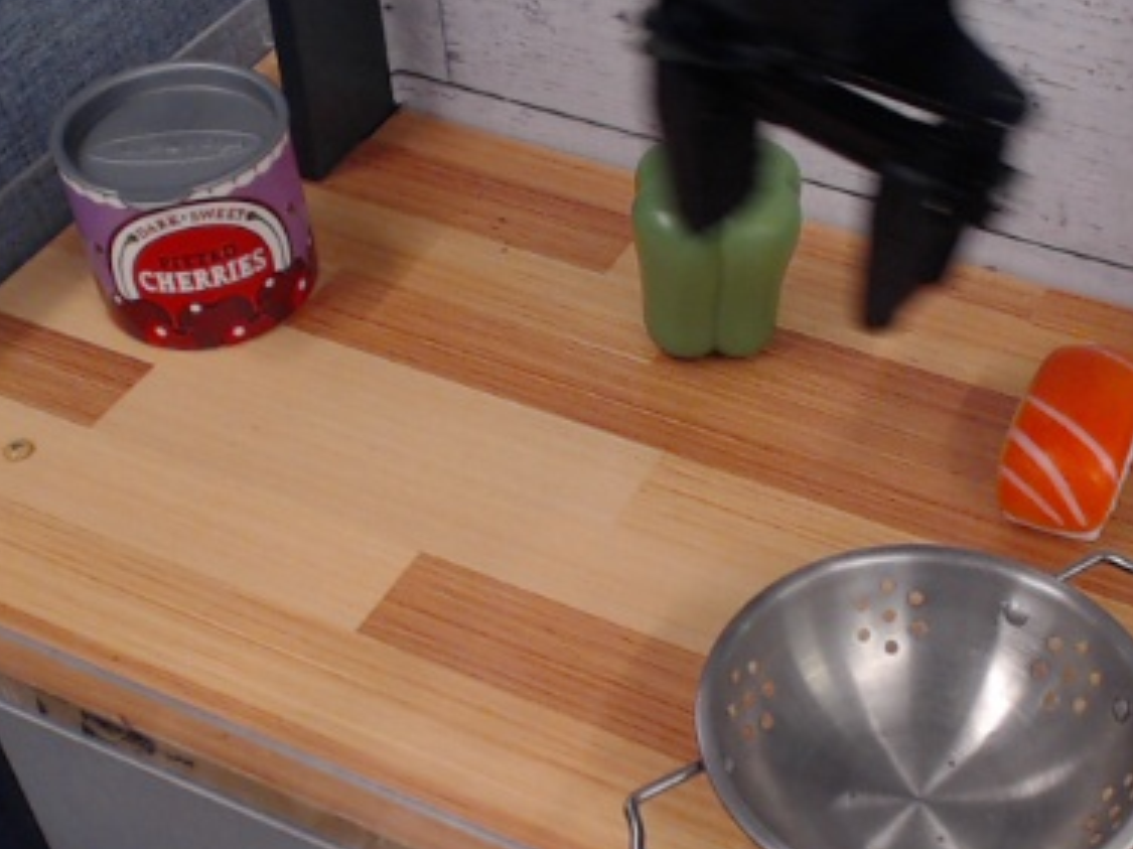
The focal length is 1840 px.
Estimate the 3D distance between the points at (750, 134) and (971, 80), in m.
0.079
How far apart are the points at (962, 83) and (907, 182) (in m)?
0.023
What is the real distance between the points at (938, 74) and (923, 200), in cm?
2.6
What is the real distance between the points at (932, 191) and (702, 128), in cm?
6.7
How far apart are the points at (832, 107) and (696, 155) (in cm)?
4.1
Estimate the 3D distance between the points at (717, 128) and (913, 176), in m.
0.066
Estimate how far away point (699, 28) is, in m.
0.418
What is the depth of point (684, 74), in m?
0.417
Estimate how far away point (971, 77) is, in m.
0.385
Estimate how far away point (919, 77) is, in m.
0.385
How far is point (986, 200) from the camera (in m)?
0.391
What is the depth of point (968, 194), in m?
0.394
